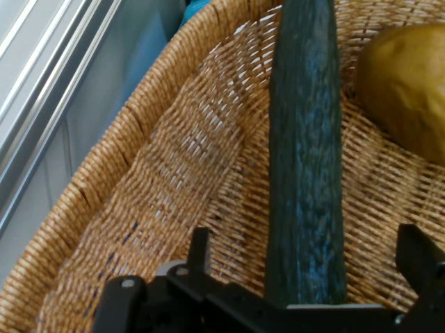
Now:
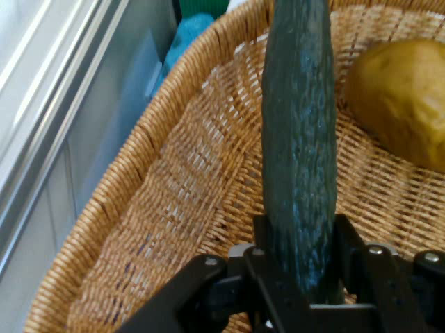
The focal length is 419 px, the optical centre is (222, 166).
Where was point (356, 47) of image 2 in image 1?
[367, 32]
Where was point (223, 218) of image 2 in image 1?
[217, 209]
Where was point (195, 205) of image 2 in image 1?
[188, 193]
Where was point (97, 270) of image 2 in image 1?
[76, 260]
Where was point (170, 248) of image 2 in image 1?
[158, 239]
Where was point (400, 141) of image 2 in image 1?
[411, 134]
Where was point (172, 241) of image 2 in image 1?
[161, 231]
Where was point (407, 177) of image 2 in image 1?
[417, 173]
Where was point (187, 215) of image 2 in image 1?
[178, 204]
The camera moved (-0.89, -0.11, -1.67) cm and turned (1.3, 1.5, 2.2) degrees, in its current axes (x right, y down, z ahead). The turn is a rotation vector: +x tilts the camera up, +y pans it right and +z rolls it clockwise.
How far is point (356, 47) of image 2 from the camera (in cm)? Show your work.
Same point in image 1: (367, 32)
Lens distortion: small
With the camera's turn undone = (367, 32) rotated by (-1.3, -1.5, -2.2) degrees = (349, 38)
Disparity in y = 38 − 47 = -9 px, too small to triangulate
Depth ≈ 27.7 cm
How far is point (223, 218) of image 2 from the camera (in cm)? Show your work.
Same point in image 1: (217, 209)
Lens distortion: small
With the camera's turn undone = (217, 209) rotated by (-1.3, -1.5, -2.2) degrees = (208, 219)
Disparity in x = 208 − 223 = -15 px
Pixels from centre = 208 − 222 = -14 px
Depth = (focal length × move right − pixels from centre × move ahead) ÷ disparity = (419 × (-0.89) − (-14) × (-1.67)) ÷ (-15) = (-372.91 − 23.38) ÷ (-15) = -396.29 ÷ (-15) = 26.4 cm
